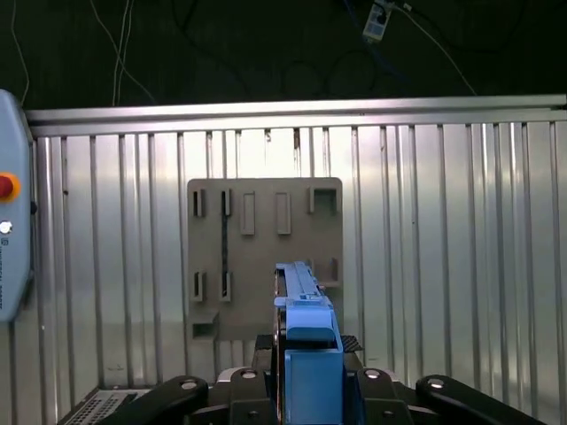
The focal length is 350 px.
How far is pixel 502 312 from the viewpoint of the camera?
19.14 inches

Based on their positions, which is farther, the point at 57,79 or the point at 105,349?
the point at 57,79

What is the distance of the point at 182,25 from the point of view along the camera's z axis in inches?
52.05

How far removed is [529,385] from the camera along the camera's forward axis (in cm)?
48.5

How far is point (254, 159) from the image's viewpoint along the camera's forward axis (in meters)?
0.482

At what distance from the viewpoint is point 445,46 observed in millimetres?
1331

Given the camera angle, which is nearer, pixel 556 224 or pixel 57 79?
pixel 556 224

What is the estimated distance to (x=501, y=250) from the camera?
1.598ft

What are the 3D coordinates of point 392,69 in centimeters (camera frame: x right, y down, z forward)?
(42.4, -56.0, 133.0)

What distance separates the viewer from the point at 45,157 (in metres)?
0.477

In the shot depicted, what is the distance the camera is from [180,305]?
48.0 cm

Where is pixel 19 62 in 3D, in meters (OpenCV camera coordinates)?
(-0.996, -0.585, 1.320)

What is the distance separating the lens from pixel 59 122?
48.3cm

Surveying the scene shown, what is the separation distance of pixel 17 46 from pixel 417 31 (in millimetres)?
1521

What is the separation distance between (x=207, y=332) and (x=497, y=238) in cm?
41.5

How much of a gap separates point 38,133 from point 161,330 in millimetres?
320

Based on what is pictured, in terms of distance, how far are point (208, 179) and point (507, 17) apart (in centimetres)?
147.7

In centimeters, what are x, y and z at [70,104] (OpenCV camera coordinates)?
(-80.3, -42.8, 132.5)

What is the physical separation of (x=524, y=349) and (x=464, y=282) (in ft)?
0.418

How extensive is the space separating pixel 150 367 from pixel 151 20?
1.308 metres

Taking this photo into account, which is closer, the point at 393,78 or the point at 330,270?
the point at 330,270
